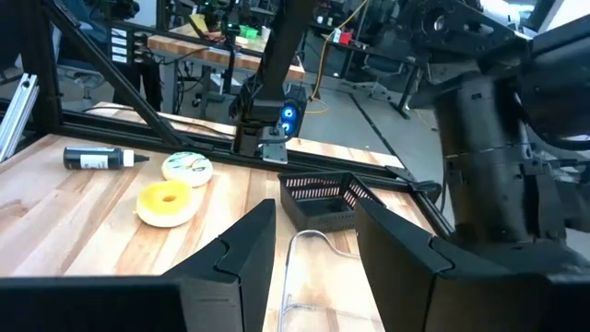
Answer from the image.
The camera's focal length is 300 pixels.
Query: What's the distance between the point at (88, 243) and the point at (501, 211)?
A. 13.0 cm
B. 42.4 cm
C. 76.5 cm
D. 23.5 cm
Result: B. 42.4 cm
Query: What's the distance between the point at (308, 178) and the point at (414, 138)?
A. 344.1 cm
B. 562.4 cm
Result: A. 344.1 cm
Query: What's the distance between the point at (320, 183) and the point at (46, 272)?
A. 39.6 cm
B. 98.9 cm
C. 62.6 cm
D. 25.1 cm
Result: A. 39.6 cm
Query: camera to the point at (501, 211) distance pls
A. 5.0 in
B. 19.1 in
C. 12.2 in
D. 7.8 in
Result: D. 7.8 in
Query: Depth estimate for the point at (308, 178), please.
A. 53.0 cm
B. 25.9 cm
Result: A. 53.0 cm
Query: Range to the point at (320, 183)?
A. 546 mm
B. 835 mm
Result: A. 546 mm
